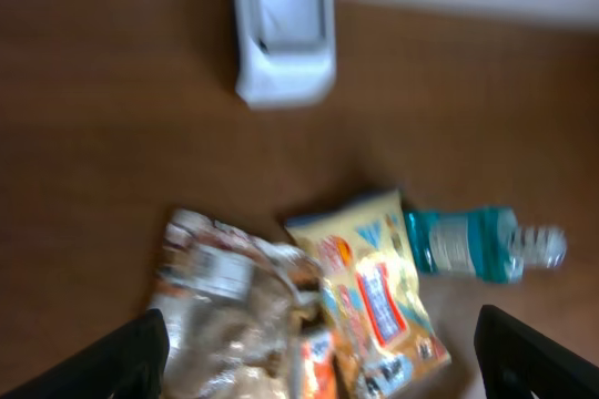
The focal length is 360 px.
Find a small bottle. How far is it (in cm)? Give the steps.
Location: (474, 243)
Opposite edges: (485, 207), (485, 280)
Size in the image = 280 - 207 = 73 px
Actual size ~ 7.4 cm
Depth = focal length * actual size / size in the image = 360 * 7.4 / 73 = 36.5 cm
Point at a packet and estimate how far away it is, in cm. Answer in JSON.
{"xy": [391, 349], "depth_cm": 38.9}
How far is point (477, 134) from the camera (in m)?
0.53
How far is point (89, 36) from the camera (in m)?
0.33
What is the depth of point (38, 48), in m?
0.31
